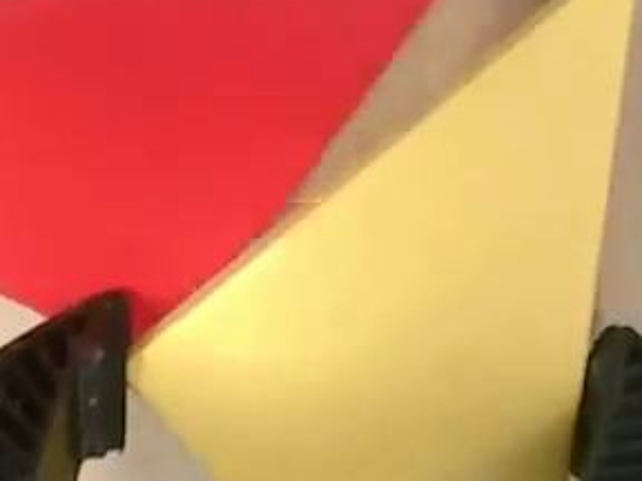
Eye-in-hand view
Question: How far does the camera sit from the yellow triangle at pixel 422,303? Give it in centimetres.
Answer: 11.7

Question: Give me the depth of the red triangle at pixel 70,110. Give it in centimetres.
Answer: 11.4

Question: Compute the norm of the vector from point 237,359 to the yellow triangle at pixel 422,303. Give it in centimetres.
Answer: 2.2

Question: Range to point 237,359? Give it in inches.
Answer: 4.6

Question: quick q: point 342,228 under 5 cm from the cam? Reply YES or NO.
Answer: NO

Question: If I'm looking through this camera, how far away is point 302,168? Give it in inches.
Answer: 4.8

